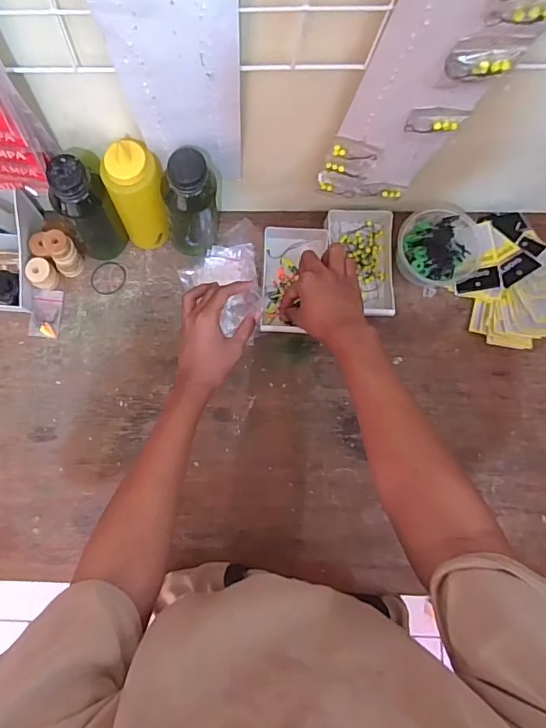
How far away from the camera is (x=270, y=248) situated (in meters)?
0.664

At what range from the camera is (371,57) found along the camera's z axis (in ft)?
1.252

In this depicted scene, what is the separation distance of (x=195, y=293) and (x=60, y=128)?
0.230 meters

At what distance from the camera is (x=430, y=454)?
43.7cm

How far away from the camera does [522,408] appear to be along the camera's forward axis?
2.245ft

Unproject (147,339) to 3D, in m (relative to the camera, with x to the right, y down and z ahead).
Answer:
(-0.172, -0.034, 0.629)

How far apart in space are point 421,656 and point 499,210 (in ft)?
1.817

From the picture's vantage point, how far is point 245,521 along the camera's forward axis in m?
0.632

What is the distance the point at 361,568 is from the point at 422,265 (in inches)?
15.07

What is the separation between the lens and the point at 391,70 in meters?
0.390

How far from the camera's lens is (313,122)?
48.3 cm

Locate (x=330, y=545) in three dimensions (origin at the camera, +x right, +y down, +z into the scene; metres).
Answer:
(0.066, 0.225, 0.635)

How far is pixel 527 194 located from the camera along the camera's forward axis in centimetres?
64.9

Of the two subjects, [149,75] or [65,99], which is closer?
[149,75]

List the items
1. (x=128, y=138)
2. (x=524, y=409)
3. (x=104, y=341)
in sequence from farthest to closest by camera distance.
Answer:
1. (x=524, y=409)
2. (x=104, y=341)
3. (x=128, y=138)

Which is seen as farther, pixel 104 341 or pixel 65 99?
pixel 104 341

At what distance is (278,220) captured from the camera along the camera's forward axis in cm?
67.9

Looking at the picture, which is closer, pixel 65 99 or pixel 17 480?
pixel 65 99

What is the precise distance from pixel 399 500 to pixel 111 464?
35.9cm

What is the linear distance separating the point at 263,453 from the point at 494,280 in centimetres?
36.5

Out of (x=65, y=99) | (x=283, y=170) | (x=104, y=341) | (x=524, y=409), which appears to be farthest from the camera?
(x=524, y=409)

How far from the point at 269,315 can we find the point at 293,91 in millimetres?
277

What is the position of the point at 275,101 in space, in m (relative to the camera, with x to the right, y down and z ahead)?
(-0.001, -0.253, 0.458)
